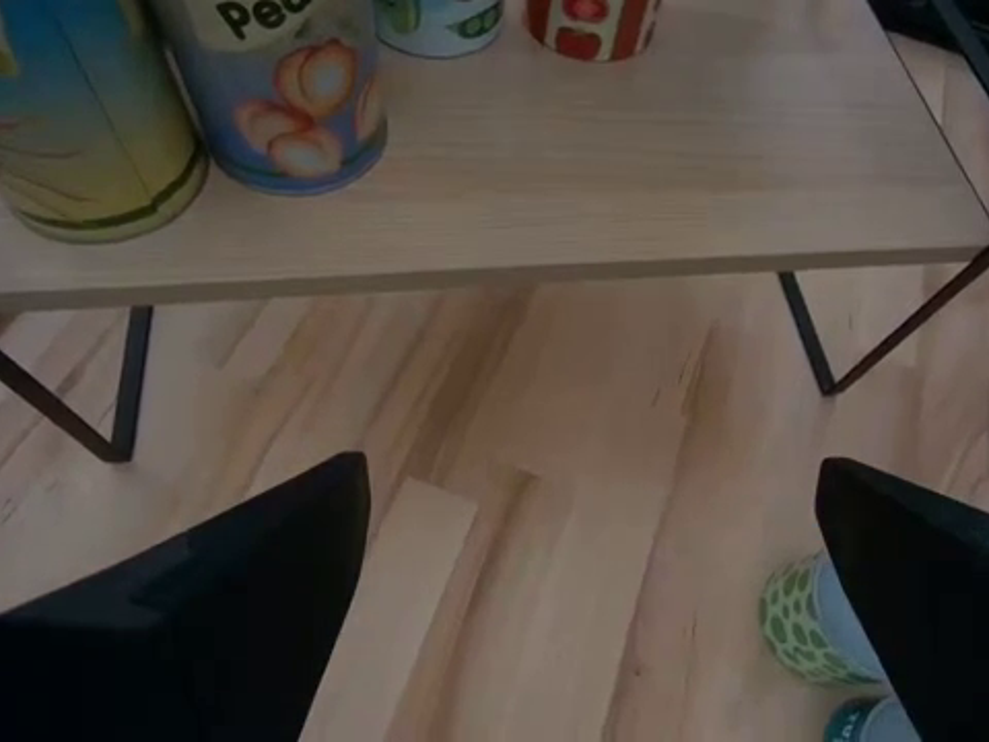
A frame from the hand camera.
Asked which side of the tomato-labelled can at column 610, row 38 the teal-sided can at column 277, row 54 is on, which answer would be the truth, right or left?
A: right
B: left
B
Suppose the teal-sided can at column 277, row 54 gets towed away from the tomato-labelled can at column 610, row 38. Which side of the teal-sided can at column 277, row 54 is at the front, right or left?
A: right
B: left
B
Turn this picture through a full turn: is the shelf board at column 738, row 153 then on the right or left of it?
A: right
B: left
A
